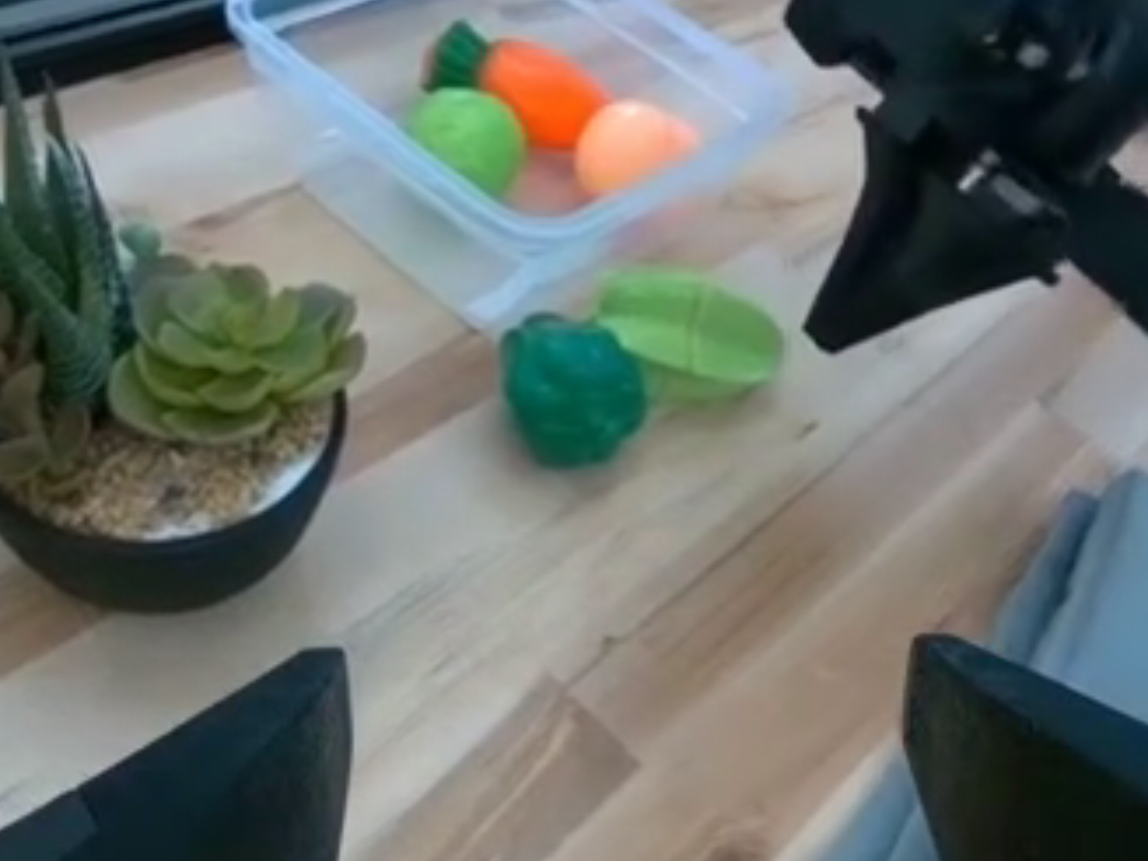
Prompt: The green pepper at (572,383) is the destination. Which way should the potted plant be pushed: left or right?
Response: right

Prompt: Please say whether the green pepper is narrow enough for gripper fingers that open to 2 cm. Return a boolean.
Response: False

